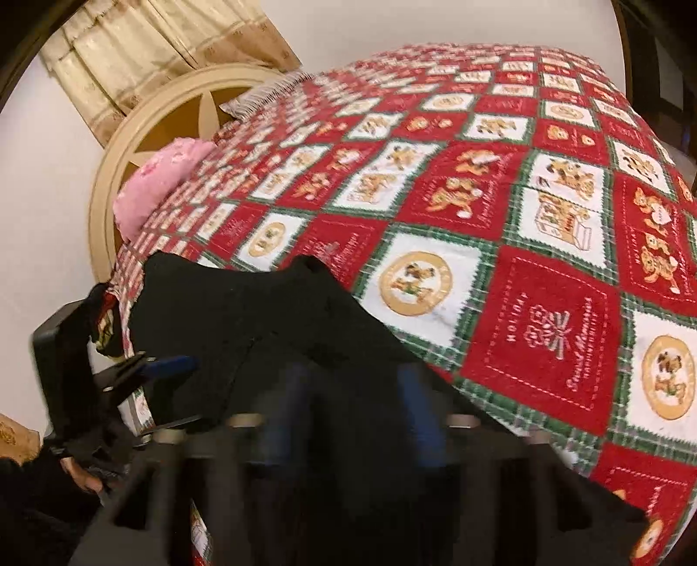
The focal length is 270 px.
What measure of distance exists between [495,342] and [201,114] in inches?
73.58

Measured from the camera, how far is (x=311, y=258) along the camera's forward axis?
8.55 inches

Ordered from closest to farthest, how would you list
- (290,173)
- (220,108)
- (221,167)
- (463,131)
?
1. (463,131)
2. (290,173)
3. (221,167)
4. (220,108)

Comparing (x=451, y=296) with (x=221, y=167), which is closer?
(x=451, y=296)

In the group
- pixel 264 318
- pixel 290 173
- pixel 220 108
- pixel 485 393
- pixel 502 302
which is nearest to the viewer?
pixel 485 393

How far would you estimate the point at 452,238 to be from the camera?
187mm

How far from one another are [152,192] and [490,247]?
124.4 centimetres

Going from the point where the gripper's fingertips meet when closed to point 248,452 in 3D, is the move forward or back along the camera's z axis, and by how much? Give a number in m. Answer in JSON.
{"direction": "back", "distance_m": 0.071}

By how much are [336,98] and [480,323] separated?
0.706 m

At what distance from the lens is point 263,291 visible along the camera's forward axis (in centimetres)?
20.9

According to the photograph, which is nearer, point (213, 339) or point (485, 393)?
point (485, 393)

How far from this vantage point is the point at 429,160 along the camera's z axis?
25.4 centimetres

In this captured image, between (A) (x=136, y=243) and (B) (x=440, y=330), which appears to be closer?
(B) (x=440, y=330)

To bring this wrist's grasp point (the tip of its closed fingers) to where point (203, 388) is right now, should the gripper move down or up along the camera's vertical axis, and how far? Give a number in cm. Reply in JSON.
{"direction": "down", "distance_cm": 4.3}

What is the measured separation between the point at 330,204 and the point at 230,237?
0.163 meters

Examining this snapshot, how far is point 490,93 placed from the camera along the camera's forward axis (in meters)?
0.301

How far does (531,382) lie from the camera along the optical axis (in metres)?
0.114

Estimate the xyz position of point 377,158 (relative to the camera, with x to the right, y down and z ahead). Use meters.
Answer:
(0.032, -0.176, 0.299)

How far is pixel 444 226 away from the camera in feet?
0.646

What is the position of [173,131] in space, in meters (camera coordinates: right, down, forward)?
(-1.063, -1.005, 1.088)

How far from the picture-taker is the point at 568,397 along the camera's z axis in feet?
0.324

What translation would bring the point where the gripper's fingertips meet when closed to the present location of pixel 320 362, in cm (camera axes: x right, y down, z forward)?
(-2.1, 0.3, 3.8)

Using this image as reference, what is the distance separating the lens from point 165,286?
28.5cm

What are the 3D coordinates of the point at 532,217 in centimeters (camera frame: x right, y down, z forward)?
(13.9, -6.3, 16.5)

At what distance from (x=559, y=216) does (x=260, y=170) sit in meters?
0.484

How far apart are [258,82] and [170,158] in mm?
1018

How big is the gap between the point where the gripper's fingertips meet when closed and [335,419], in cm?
2.8
